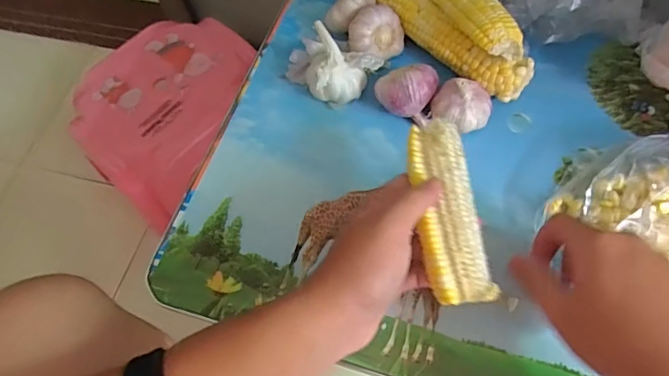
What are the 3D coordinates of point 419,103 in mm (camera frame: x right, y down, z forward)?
(75, -74, 433)

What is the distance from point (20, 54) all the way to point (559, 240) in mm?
1371

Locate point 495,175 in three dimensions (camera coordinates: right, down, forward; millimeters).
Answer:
(140, -11, 432)

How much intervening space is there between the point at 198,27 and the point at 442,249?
0.760 m

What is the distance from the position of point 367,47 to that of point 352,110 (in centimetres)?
6.0

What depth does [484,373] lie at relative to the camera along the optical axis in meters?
0.359

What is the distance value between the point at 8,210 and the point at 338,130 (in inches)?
34.77

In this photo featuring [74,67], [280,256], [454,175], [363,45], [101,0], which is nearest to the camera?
[454,175]

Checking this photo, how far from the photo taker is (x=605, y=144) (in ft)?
1.429

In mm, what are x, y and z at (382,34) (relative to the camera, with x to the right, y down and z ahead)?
(46, -145, 470)

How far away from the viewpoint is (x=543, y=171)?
0.429 metres

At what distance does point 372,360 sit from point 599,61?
35.8 centimetres

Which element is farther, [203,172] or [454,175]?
[203,172]

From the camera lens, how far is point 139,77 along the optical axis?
2.826ft

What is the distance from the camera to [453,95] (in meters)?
0.430

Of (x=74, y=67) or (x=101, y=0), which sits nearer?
(x=74, y=67)

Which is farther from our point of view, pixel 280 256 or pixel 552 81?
pixel 552 81

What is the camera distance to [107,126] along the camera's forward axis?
84.0 cm

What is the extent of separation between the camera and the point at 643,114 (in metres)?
0.446

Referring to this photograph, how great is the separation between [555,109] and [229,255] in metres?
0.321

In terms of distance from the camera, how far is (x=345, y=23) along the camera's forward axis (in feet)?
1.584

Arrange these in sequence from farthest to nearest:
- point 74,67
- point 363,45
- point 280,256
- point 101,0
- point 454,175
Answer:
point 101,0 → point 74,67 → point 363,45 → point 280,256 → point 454,175

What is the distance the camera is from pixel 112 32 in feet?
4.337
